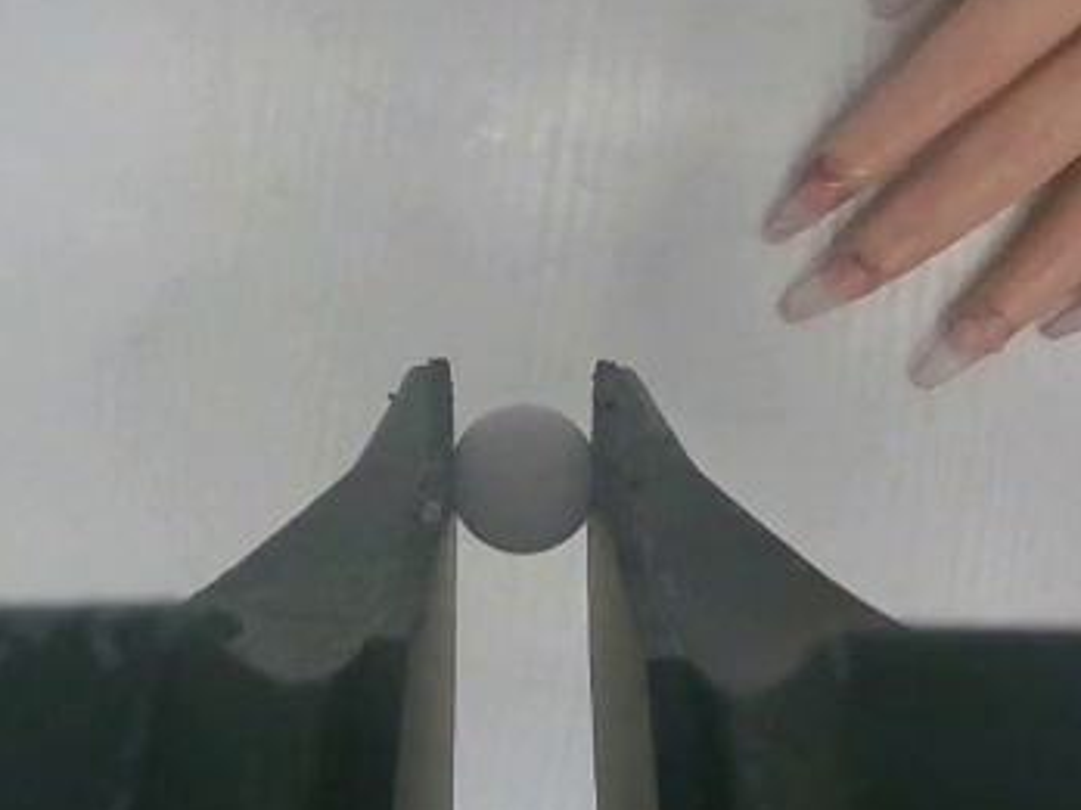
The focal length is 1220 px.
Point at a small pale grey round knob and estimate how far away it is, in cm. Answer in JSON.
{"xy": [520, 457], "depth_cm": 12.6}
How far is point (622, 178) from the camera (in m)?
0.268
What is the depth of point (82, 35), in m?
0.284
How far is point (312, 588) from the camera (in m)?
0.081
